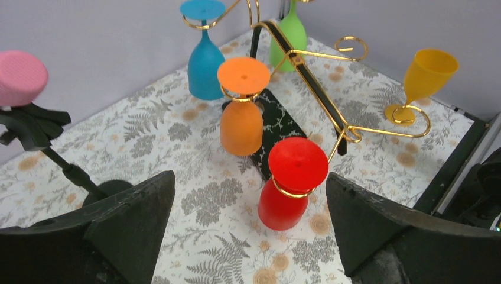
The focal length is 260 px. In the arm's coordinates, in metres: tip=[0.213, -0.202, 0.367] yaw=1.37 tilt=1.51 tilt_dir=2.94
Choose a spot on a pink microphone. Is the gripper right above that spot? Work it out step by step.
Pink microphone: at (23, 70)
Where the gripper would land: (253, 279)
Offset right in the picture ≈ -0.194 m
Offset up in the picture ≈ 0.104 m
Picture right, in the arm's axes = (cos(yaw), sin(yaw)) = (cos(1.37), sin(1.37)) = (0.199, 0.980)
Picture up, in the arm's axes = (-sin(yaw), cos(yaw)) = (-0.980, 0.199)
Move = offset right * picture right + offset up * picture up = -0.194 * (0.199, 0.980) + 0.104 * (-0.980, 0.199) = (-0.141, -0.169) m
Goal = tip + move = (0.213, -0.202) + (-0.141, -0.169) = (0.072, -0.371) m
Length of the move = sqrt((-0.141)^2 + (-0.169)^2) = 0.220 m
Lined up (within 0.02 m)? 0.220 >= 0.02, so no
